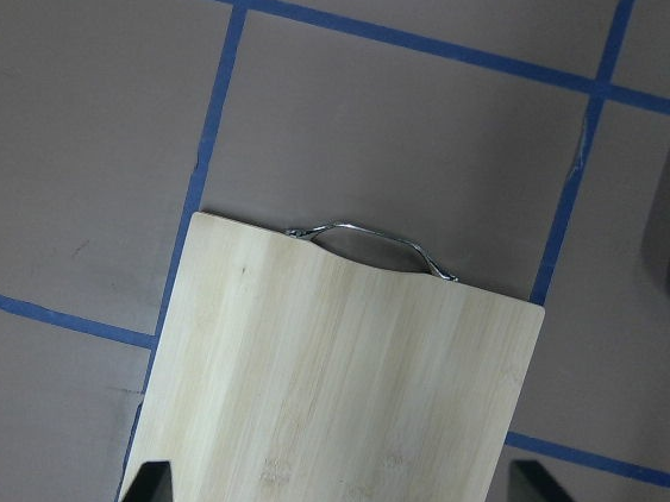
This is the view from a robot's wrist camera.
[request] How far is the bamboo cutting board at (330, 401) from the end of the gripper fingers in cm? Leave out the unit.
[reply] 21.0
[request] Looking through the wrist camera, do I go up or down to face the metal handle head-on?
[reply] up
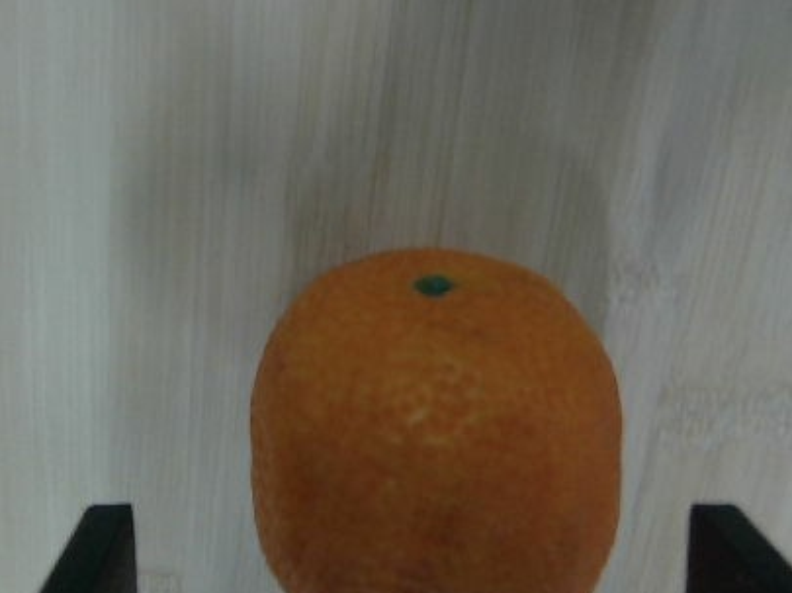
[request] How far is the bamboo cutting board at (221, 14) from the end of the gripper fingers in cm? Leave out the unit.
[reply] 10.5
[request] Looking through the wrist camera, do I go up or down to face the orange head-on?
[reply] up
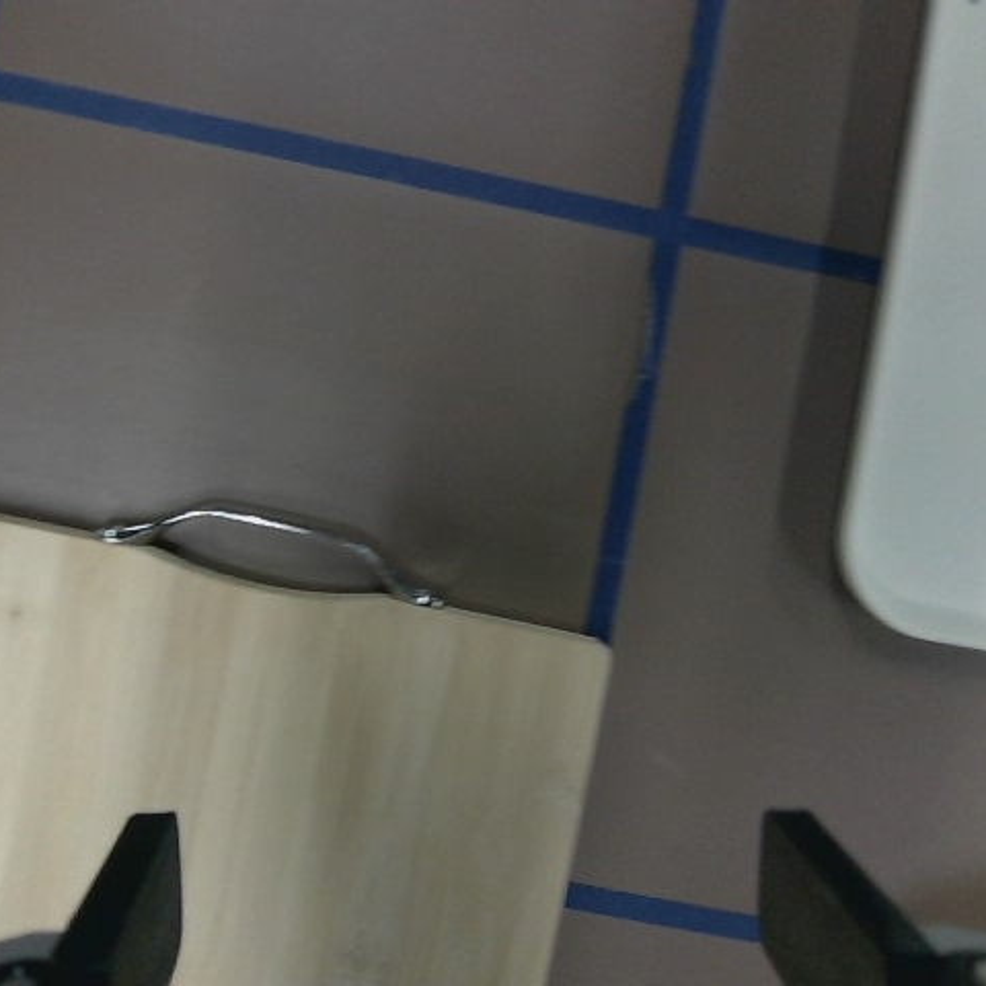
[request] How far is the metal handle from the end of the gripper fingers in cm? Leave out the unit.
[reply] 17.1
